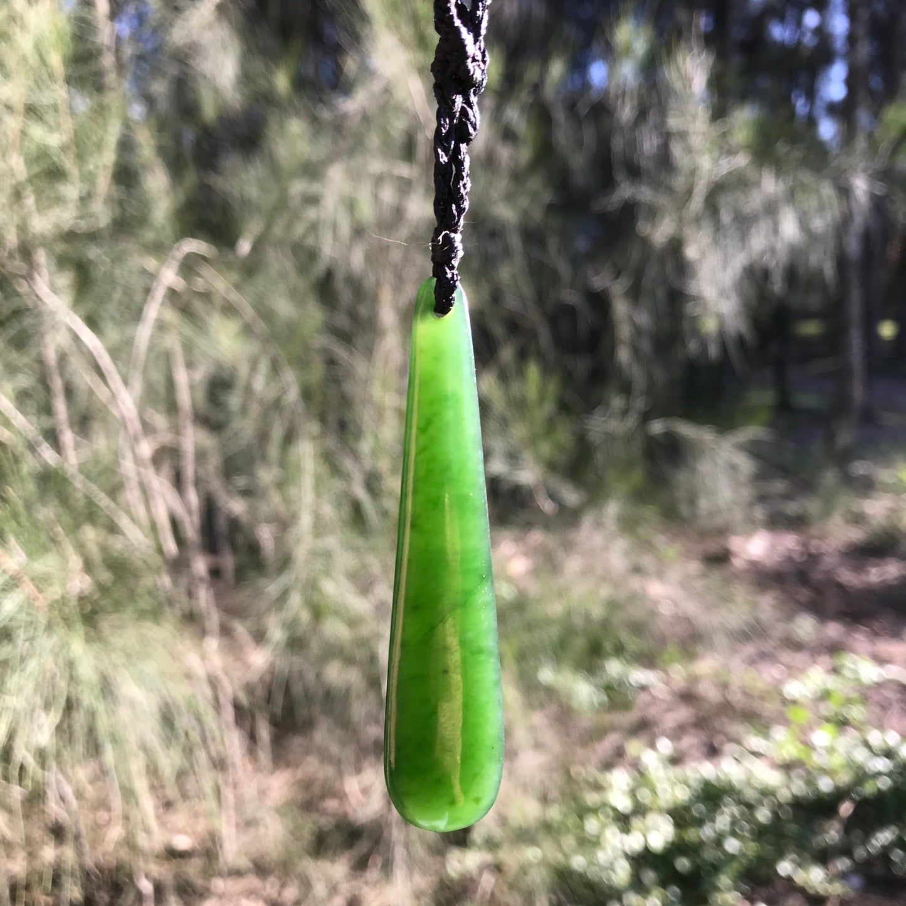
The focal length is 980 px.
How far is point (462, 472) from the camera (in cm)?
11.4
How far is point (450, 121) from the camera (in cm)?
10.9
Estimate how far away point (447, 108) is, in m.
0.109
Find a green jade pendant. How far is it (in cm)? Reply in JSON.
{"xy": [443, 590], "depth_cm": 11.4}
